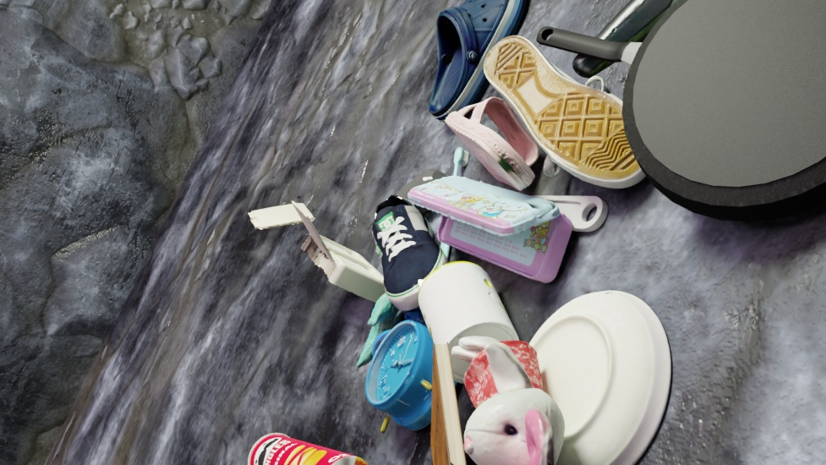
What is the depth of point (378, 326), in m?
0.949
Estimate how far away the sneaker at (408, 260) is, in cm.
93.9
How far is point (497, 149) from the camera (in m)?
0.852
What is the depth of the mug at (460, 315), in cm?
79.8
